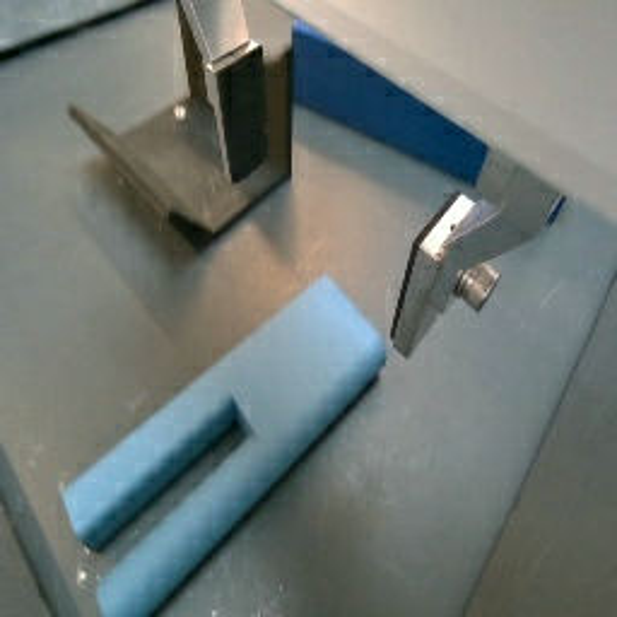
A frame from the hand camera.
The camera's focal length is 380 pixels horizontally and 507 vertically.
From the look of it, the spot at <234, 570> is 16.2 centimetres from the camera.
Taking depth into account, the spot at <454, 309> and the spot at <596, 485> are 10.0 centimetres apart.
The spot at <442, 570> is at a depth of 16.4 centimetres.
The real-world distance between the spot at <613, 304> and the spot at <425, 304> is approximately 18.4 centimetres.
